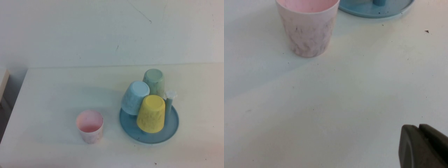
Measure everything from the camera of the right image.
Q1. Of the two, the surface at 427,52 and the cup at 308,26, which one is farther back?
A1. surface at 427,52

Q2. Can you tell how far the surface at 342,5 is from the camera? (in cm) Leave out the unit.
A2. 37.0

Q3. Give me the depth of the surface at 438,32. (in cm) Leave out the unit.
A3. 35.7

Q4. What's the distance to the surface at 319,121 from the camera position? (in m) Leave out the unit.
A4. 0.255

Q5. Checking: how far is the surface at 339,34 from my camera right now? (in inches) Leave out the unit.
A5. 13.4

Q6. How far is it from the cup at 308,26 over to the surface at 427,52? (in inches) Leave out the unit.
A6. 7.7

